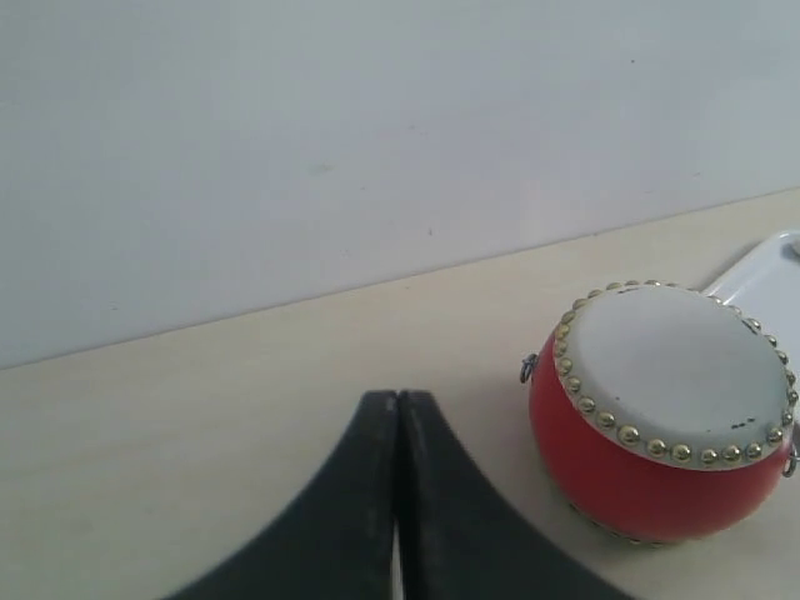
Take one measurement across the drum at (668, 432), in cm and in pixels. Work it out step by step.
Real size ≈ 14.1 cm
Edge pixels: (641, 284), (688, 538)
Apparent size = √((688 - 641)² + (538 - 284)²) = 258 px
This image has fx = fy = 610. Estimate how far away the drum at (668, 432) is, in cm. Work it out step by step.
Depth = focal length × real size / apparent size = 610 × 14.1 / 258 = 33.3 cm
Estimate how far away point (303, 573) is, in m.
0.062
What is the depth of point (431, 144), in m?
0.462
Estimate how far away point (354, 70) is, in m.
0.403
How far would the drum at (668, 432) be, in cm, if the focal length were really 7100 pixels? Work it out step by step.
Depth = focal length × real size / apparent size = 7100 × 14.1 / 258 = 388.0 cm
